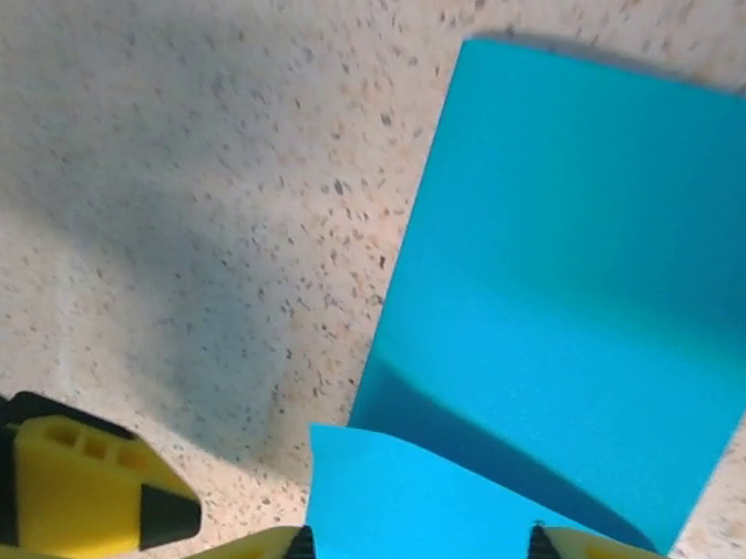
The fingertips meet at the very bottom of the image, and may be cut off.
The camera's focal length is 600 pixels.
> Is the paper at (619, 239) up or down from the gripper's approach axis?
Up.
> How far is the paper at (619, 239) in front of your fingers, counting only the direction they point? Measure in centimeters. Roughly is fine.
7 centimeters.
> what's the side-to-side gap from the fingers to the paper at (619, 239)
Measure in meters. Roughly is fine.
0.05 meters to the right.
